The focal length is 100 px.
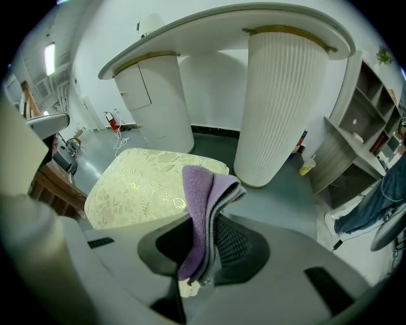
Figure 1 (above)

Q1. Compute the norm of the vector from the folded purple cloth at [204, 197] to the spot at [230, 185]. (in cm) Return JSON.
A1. {"value_cm": 2.9}

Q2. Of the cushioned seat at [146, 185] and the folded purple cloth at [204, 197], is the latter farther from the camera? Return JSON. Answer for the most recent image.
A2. {"value": false}

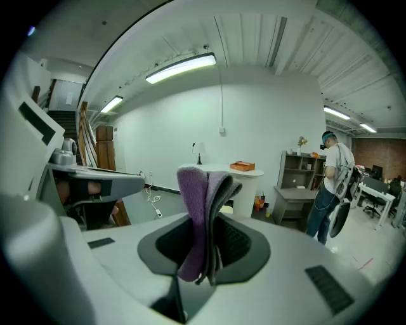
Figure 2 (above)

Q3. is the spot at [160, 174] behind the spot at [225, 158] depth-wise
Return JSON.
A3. {"value": true}

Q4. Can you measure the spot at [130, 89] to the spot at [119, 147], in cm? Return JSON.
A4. {"value_cm": 201.2}

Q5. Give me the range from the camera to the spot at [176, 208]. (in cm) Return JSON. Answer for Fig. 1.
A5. {"value_cm": 13.1}

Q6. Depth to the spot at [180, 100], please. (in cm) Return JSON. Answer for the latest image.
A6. {"value_cm": 171.4}

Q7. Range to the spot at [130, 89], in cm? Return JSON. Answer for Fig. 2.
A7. {"value_cm": 185.1}

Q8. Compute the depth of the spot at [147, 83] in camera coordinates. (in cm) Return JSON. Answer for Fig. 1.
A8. {"value_cm": 34.1}

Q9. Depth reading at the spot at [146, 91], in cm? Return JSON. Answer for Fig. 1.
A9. {"value_cm": 36.9}

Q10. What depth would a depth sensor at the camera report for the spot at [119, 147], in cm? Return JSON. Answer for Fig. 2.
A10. {"value_cm": 282.2}

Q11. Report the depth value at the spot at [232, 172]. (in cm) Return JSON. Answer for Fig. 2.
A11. {"value_cm": 109.7}

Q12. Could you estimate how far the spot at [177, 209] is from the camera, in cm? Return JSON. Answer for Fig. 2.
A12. {"value_cm": 161.6}

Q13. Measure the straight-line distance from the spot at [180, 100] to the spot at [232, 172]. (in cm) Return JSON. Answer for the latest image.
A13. {"value_cm": 174.1}

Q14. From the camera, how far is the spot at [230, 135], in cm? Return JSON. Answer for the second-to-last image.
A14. {"value_cm": 91.4}

